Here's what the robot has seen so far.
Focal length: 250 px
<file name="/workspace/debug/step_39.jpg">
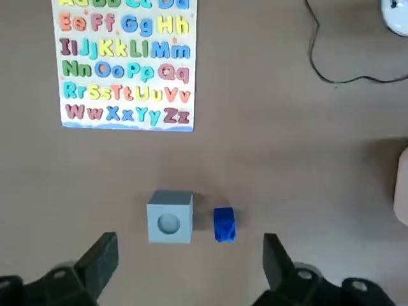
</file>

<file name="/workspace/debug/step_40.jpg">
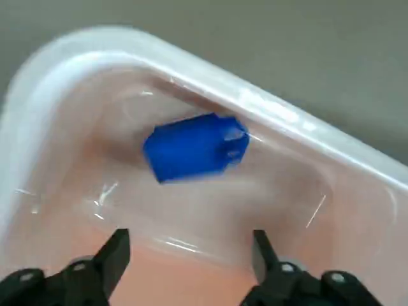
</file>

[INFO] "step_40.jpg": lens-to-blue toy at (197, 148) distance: 246mm
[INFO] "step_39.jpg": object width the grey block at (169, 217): 95mm
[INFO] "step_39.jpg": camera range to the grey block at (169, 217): 534mm
